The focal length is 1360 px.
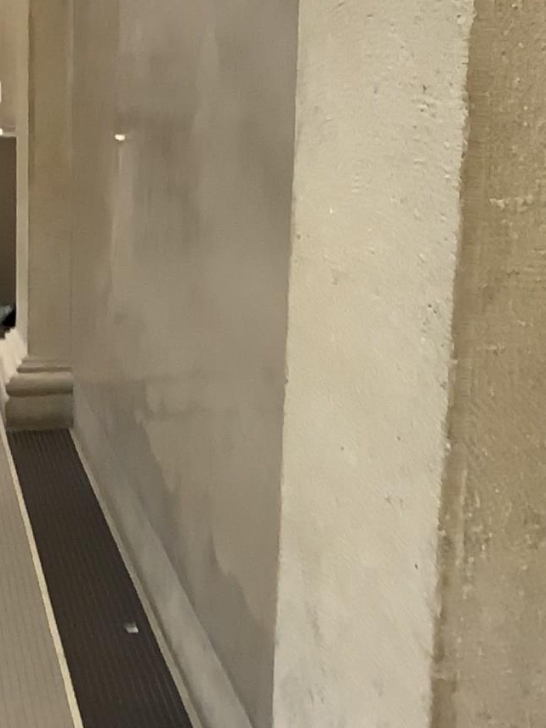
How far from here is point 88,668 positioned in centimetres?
338

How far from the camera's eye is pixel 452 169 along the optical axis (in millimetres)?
1199

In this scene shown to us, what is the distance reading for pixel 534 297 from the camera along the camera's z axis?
4.05 ft

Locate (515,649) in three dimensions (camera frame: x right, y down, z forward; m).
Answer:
(0.23, 0.27, 1.31)

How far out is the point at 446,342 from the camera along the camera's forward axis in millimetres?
1235

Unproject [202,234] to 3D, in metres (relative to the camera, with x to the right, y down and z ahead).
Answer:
(-0.15, -0.28, 2.98)

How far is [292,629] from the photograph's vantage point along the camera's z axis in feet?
5.65

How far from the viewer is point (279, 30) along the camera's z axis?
2338 mm

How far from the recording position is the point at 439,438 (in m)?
1.27

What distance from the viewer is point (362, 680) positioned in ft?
4.87

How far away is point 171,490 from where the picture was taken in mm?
3456
